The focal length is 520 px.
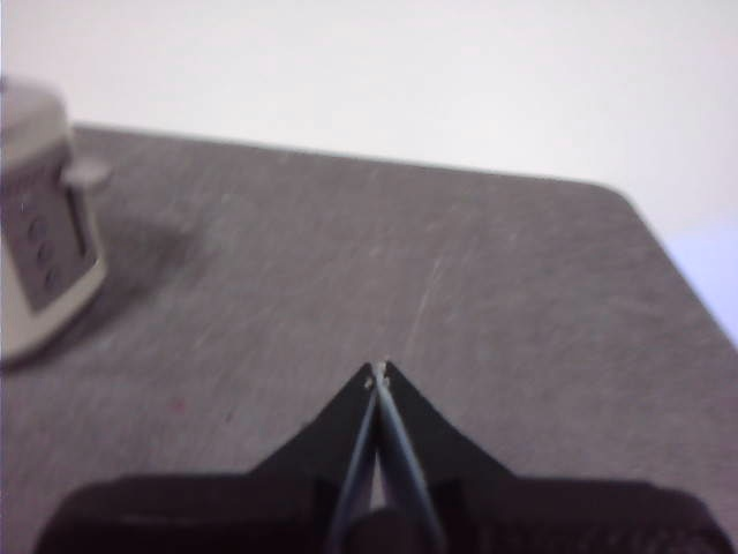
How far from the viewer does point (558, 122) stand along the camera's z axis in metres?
0.740

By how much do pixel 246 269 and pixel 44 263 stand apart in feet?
0.596

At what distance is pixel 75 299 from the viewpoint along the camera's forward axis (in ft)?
1.331

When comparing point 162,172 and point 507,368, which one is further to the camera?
point 162,172

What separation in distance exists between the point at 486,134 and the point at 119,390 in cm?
58.9

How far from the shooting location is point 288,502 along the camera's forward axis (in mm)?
55

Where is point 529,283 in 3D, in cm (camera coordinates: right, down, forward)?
(15.7, 0.8, 53.9)

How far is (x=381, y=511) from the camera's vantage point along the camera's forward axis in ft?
0.317

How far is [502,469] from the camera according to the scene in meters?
0.084

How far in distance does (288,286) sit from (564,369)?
0.848 ft

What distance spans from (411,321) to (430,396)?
9.0cm

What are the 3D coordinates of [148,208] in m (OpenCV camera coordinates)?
(-0.264, -0.077, 0.599)

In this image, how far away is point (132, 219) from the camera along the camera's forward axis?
57.4cm

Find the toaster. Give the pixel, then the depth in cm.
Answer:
[40, 231], 35.8 cm

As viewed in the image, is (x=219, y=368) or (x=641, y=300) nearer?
(x=219, y=368)

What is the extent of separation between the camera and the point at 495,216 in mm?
661

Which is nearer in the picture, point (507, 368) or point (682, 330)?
point (507, 368)

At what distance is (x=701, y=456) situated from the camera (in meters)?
0.372
